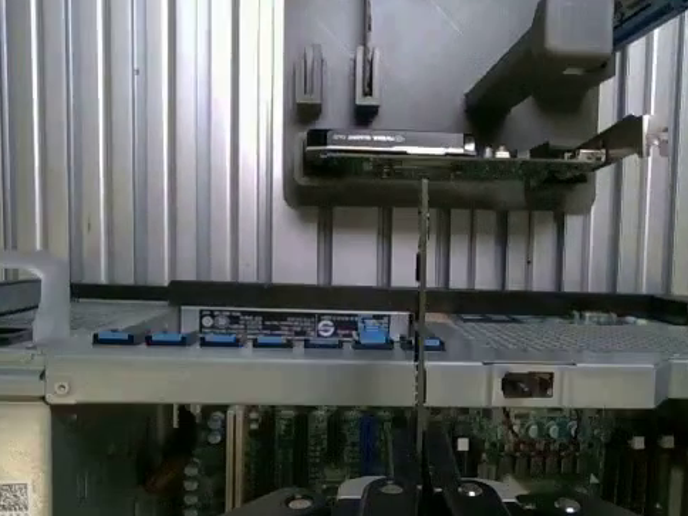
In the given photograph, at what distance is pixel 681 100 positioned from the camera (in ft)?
1.250

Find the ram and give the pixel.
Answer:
(421, 296)

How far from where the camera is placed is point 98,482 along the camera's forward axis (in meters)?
0.249

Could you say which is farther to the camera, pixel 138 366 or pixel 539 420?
pixel 539 420

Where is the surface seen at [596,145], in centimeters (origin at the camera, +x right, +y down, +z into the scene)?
(13.5, -6.0, 29.5)

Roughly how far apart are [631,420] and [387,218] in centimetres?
21.2

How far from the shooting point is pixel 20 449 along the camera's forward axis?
0.202 meters

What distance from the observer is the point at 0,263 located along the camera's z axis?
228 millimetres

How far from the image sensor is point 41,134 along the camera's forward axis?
1.190 ft

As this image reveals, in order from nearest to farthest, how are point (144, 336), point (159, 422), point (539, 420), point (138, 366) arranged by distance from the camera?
point (138, 366) → point (144, 336) → point (159, 422) → point (539, 420)

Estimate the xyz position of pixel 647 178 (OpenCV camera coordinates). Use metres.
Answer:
(0.210, -0.055, 0.379)

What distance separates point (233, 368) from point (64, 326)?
0.080 metres

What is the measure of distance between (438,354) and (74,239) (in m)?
0.261

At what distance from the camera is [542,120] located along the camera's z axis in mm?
365

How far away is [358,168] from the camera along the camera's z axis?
1.032 ft

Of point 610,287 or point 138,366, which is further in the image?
point 610,287

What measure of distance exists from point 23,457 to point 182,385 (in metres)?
0.064

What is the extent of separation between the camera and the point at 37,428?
20.2 cm
